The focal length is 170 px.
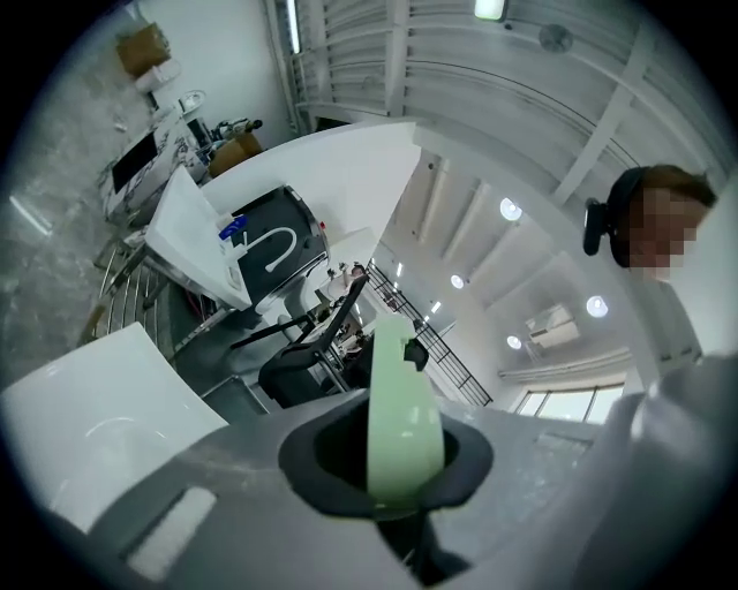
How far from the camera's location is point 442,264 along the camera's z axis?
6.51m

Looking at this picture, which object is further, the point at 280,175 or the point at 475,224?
the point at 475,224

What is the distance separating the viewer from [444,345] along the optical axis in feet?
18.66

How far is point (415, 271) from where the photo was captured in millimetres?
6708

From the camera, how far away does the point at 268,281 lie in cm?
112.4

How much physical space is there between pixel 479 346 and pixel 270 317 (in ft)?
20.91

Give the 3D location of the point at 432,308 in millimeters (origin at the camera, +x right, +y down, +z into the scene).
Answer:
(2172, 271, 6262)

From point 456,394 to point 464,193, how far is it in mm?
6316

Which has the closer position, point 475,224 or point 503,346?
point 475,224

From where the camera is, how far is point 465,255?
5.62 m

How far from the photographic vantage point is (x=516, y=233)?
143.61 inches

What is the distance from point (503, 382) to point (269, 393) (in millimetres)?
7258

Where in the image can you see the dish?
(404, 405)

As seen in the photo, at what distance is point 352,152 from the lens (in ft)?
4.17

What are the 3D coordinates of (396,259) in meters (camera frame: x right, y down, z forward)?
(0.884, -1.691, 6.967)

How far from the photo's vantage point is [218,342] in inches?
35.13

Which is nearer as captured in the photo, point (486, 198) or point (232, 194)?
point (232, 194)

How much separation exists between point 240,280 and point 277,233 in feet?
1.59
